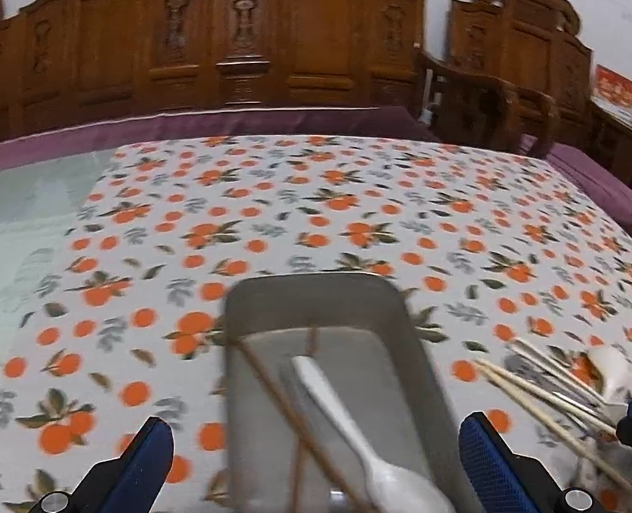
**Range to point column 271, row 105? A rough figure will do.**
Approx. 47 inches

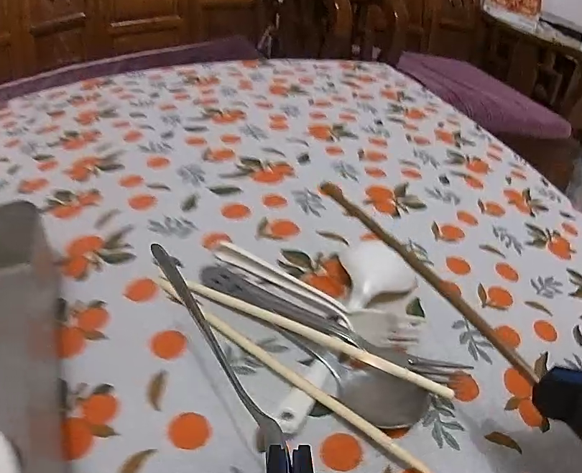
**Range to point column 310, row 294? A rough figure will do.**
Approx. 11 inches

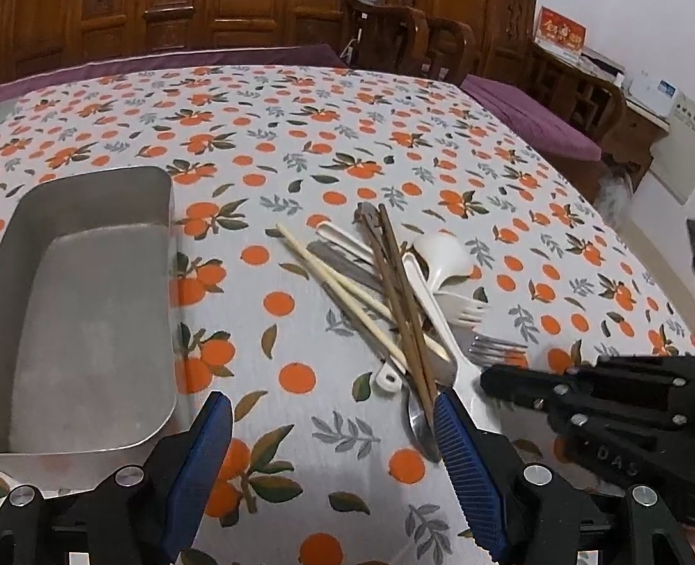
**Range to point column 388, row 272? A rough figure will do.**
Approx. 11 inches

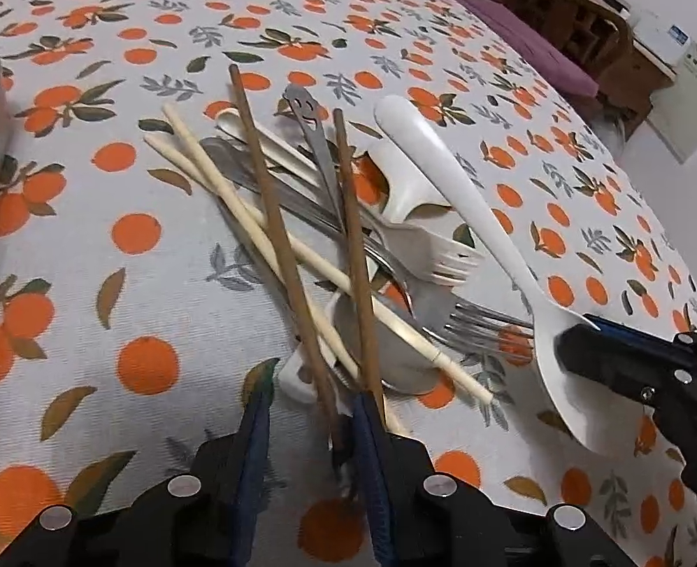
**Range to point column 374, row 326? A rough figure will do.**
Approx. 6 inches

